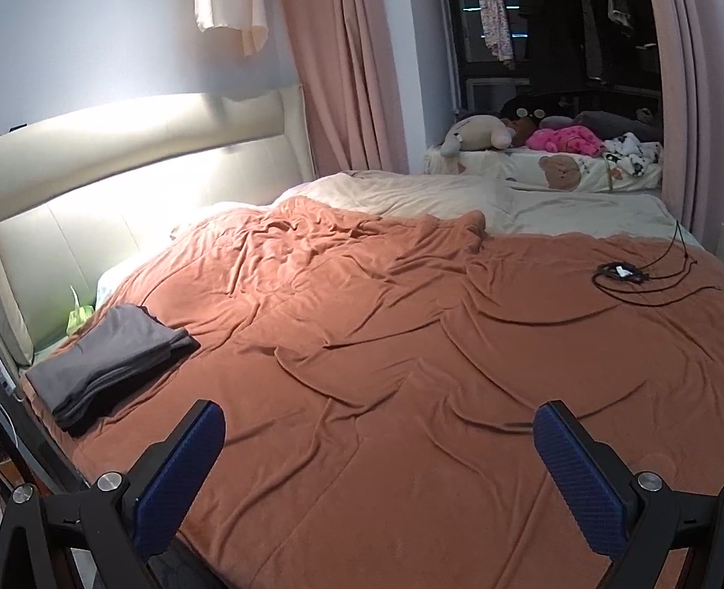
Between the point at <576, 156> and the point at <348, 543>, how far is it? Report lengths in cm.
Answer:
144.5 cm
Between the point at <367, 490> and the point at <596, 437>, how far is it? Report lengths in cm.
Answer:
22.3 cm
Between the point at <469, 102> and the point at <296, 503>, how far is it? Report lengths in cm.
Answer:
197.1 cm
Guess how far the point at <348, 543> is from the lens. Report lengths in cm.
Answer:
25.1 cm
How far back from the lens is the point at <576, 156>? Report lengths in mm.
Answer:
1197 mm
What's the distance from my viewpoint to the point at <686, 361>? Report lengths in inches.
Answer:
13.3 in
